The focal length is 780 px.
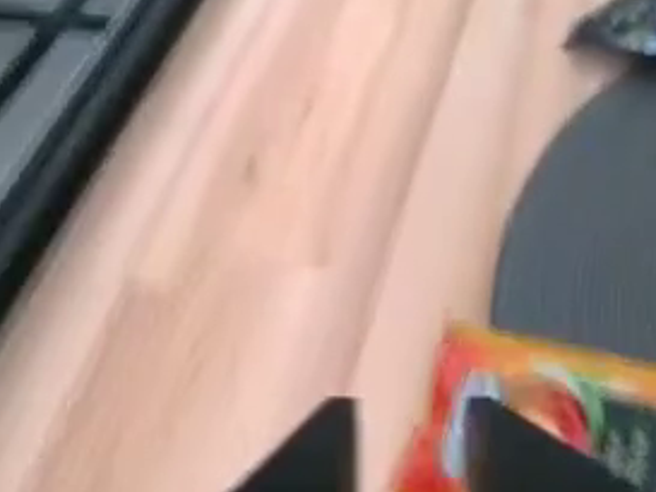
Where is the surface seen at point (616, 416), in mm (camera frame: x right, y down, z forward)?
(85, 50, 223)

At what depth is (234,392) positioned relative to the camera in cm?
25.5

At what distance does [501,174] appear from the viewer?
0.982 feet

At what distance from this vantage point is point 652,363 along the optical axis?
23.9 centimetres

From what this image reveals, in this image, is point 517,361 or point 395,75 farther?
point 395,75

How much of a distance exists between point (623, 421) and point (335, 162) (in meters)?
0.151

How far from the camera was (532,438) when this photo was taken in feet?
0.290

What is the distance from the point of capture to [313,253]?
287 millimetres

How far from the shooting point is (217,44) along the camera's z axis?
0.373 metres

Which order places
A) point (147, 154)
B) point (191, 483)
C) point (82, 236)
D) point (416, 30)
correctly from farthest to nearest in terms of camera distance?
point (416, 30), point (147, 154), point (82, 236), point (191, 483)

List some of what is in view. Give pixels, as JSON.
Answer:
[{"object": "orange sachet", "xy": [541, 428]}]

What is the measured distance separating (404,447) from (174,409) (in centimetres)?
7.7

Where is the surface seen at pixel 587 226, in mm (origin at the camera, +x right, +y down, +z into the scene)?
(92, -7, 275)

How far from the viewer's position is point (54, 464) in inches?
9.71

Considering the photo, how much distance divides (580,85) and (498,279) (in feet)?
0.350

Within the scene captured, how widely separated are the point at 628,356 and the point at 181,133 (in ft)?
0.663

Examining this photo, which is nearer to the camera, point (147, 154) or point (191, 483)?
point (191, 483)

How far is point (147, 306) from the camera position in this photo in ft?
0.925
